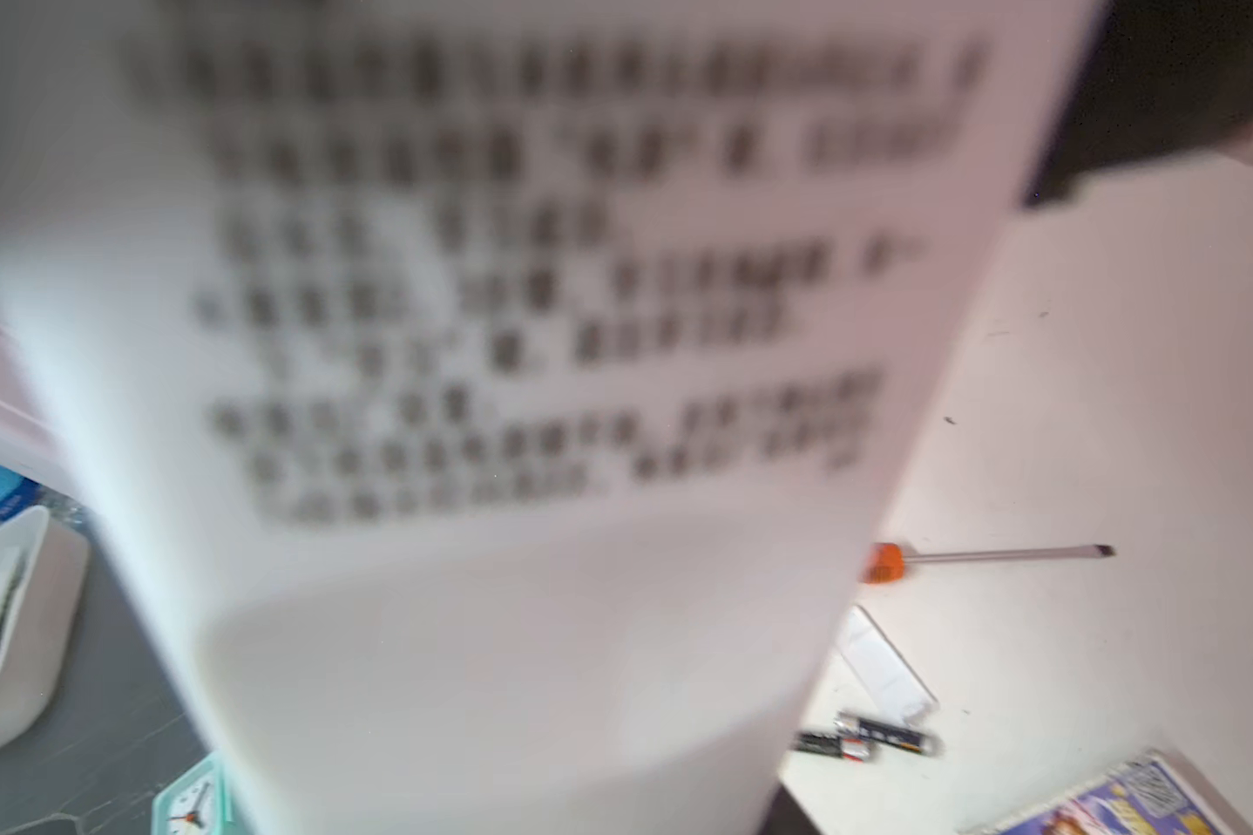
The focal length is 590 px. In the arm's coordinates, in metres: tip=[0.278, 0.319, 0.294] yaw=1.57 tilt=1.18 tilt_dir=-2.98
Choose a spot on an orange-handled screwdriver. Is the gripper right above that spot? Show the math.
Orange-handled screwdriver: pixel (893, 560)
Going straight down, the gripper lands at: (538, 757)
Error right in the picture ≈ 0.117 m
Error up in the picture ≈ 0.134 m
Picture right, in the arm's axes = (cos(yaw), sin(yaw)) = (cos(1.57), sin(1.57)) = (0.001, 1.000)
Picture up, in the arm's axes = (-sin(yaw), cos(yaw)) = (-1.000, 0.001)
Move = error right * picture right + error up * picture up = 0.117 * (0.001, 1.000) + 0.134 * (-1.000, 0.001) = (-0.134, 0.117) m
New position = tip + move = (0.278, 0.319) + (-0.134, 0.117) = (0.144, 0.436) m
Distance to move = sqrt((-0.134)^2 + 0.117^2) = 0.178 m
Lined up (within 0.02 m)? 0.178 >= 0.02, so no
